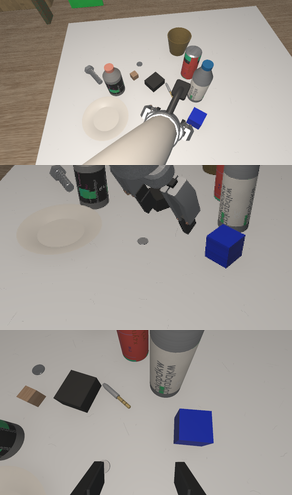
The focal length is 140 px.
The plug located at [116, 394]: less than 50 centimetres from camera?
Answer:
Yes
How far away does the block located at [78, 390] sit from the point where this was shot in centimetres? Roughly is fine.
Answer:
~22 centimetres
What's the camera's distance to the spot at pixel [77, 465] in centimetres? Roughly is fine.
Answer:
~21 centimetres
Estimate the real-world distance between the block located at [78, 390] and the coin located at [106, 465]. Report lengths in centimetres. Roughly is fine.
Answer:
~13 centimetres
